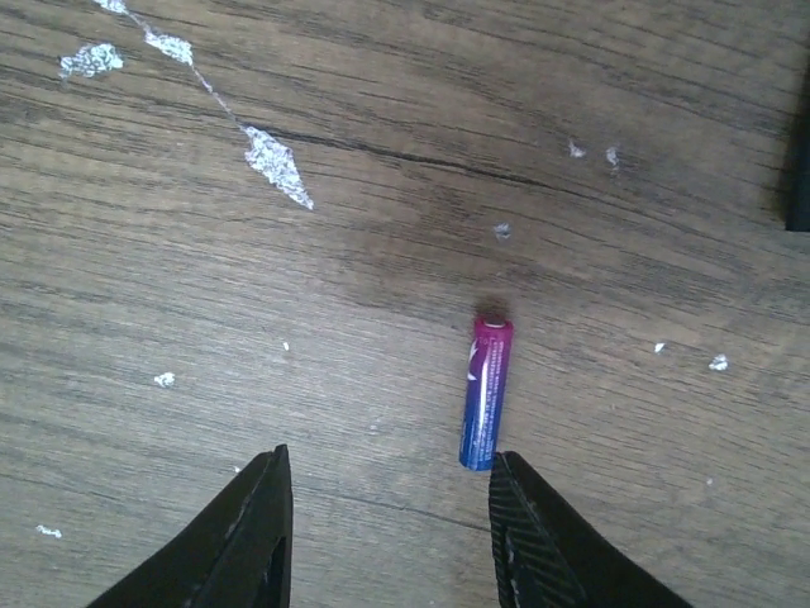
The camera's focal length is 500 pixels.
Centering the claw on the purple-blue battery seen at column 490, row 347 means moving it 2.0 centimeters right and 0.9 centimeters up.
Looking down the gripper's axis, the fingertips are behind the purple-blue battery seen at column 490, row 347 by 3.7 centimeters.
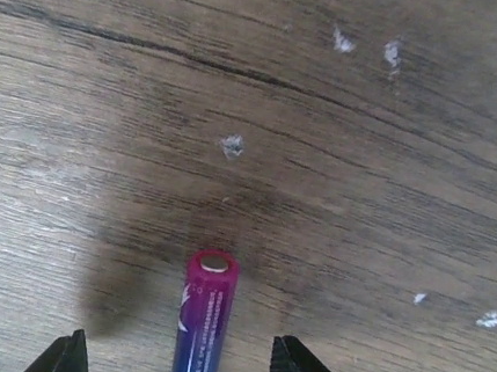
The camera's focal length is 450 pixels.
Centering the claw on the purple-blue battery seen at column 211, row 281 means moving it 0.2 centimeters right and 2.1 centimeters up.
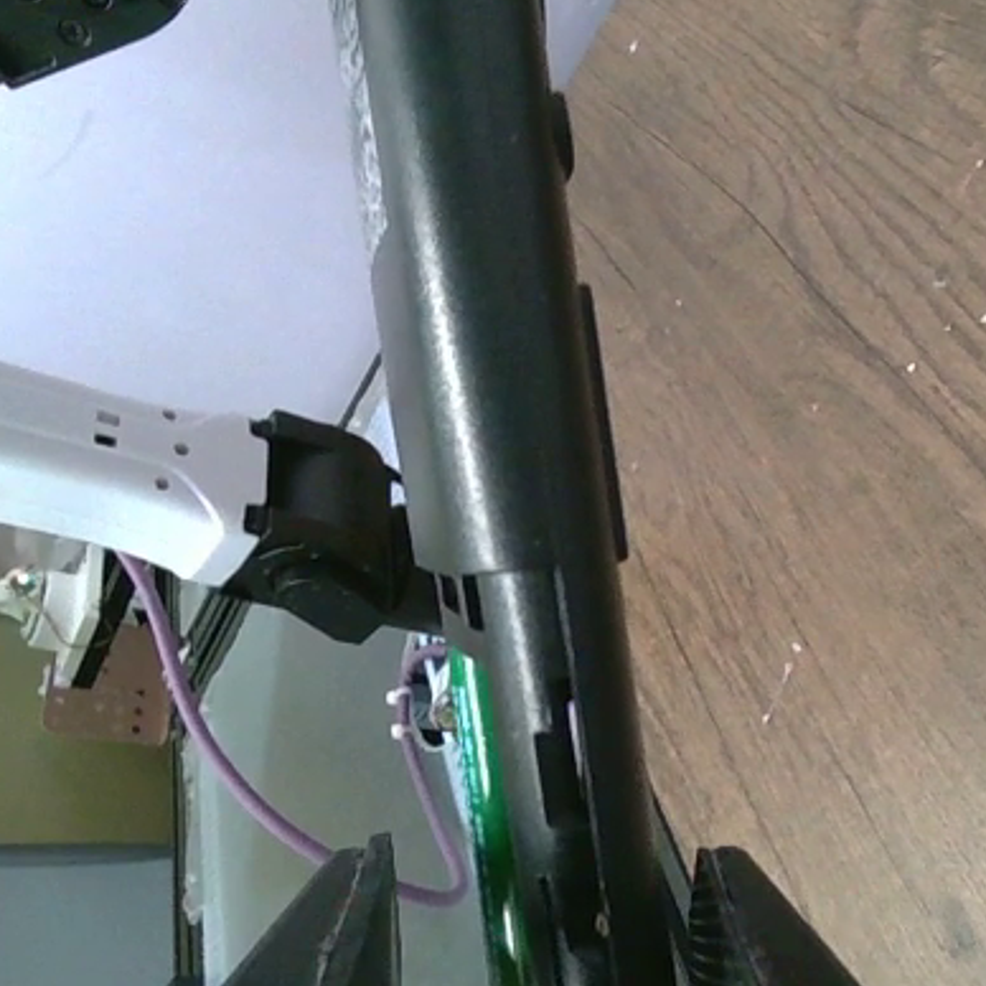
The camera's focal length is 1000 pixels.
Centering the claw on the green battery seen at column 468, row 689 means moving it 1.0 centimeters left and 2.6 centimeters up.
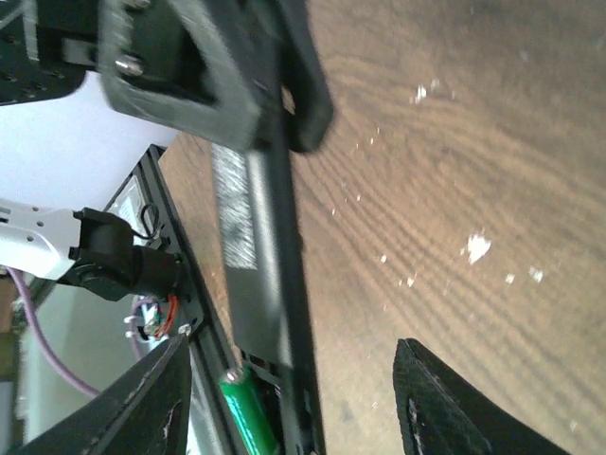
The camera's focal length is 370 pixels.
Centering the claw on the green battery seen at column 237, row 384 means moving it 2.1 centimeters left and 1.8 centimeters down.
